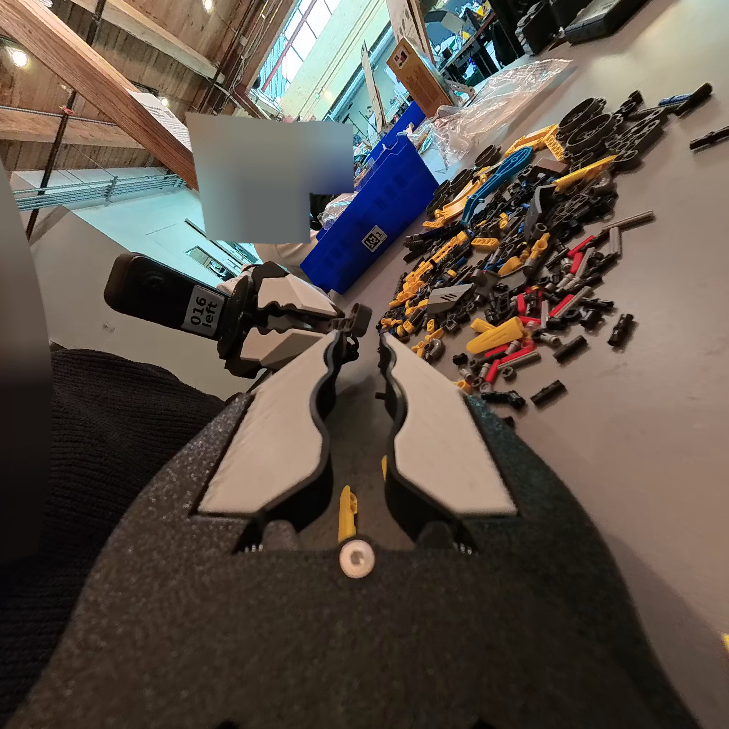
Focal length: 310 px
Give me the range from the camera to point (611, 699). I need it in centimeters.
I'd say 3.8 centimeters.
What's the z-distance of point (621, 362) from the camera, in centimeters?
13.7 centimeters or so.
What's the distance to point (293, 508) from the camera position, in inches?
That's 2.6 inches.
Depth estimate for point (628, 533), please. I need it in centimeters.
It's roughly 10.3 centimeters from the lens.
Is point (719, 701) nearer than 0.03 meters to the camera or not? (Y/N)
N
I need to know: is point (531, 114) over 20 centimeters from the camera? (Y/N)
Y
